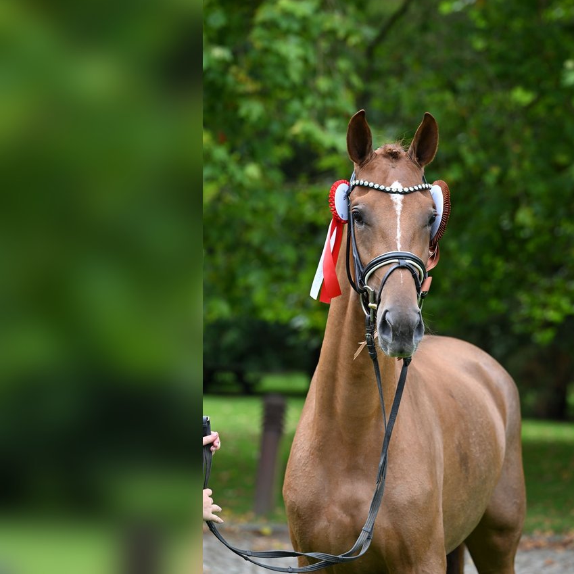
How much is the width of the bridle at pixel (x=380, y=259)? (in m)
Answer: 0.21 m
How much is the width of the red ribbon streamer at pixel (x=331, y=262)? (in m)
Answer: 0.04 m
